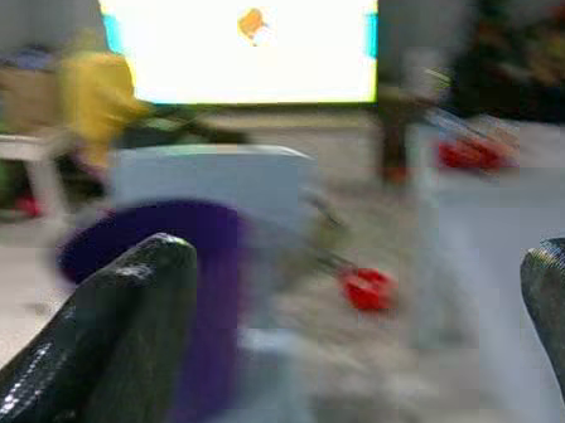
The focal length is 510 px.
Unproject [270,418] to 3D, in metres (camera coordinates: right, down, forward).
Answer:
(-0.020, 0.347, 0.856)

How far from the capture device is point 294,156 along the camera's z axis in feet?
3.059

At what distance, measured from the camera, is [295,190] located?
942mm

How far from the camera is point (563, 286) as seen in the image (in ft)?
0.276

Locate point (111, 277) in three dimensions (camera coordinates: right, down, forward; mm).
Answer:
(-24, 10, 76)

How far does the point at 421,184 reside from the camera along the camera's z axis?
1.225 m

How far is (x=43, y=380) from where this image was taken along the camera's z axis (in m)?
0.059

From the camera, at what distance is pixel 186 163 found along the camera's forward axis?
954 mm

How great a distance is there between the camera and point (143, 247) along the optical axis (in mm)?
95

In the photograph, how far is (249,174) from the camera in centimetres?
94.7

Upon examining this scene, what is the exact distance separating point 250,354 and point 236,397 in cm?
9.3

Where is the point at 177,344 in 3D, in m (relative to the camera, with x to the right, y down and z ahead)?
(-0.018, 0.023, 0.089)

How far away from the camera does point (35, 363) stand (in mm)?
62
